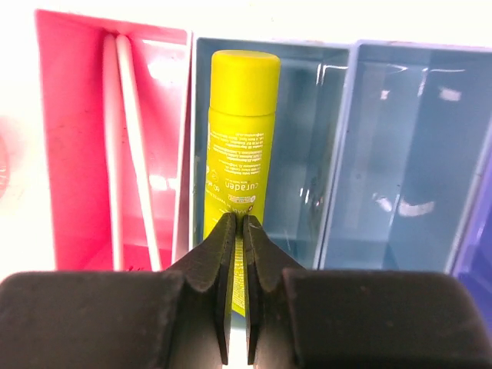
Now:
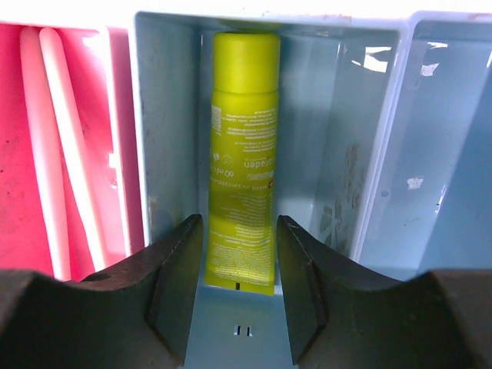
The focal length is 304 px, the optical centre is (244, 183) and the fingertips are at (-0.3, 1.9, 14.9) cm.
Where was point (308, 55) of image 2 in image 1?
[299, 74]
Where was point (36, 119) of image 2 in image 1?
[110, 106]
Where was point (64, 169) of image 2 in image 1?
[126, 148]
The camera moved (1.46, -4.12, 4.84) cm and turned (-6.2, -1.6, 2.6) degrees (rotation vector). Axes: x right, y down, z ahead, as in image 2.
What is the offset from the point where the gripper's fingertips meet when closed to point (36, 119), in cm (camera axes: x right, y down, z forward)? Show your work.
Match in image 1: (110, 106)
Lens distortion: small
Without the rotation = (110, 106) rotated by (6.2, 1.6, -2.6) degrees = (112, 77)
Parallax in x = 112 - 36 = 76 px
Pixels from centre = 112 - 244 = -132 px
Depth = (focal length * move right - pixels from centre * move ahead) / parallax = (304 * 1.46 - (-132) * 4.84) / 76 = (443.84 - (-638.88)) / 76 = 1082.72 / 76 = 14.2 cm
Right of the camera ≈ -9.9 cm
Down from the camera ≈ -3.0 cm
Offset = (right, down, depth) - fingertips = (-9.9, -3.0, 14.2) - (-0.3, 1.9, 14.9) = (-9.6, -4.9, -0.7) cm
Is that point where the fingertips would close? no
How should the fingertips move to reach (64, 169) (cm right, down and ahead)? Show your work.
Match in image 1: (126, 148)
Lens distortion: small
Without the rotation = (126, 148) rotated by (6.2, 1.6, -2.6) degrees = (131, 120)
Parallax in x = 131 - 64 = 67 px
Pixels from centre = 131 - 244 = -113 px
Depth = (focal length * move right - pixels from centre * move ahead) / parallax = (304 * 1.46 - (-113) * 4.84) / 67 = (443.84 - (-546.92)) / 67 = 990.76 / 67 = 14.8 cm
Right of the camera = (x - centre x) * depth / focal length = (64 - 244) * 14.8 / 304 = -8.8 cm
Down from the camera = (y - centre y) * depth / focal length = (169 - 183) * 14.8 / 304 = -0.7 cm
Offset = (right, down, depth) - fingertips = (-8.8, -0.7, 14.8) - (-0.3, 1.9, 14.9) = (-8.5, -2.6, -0.1) cm
Is that point where the fingertips would close? no
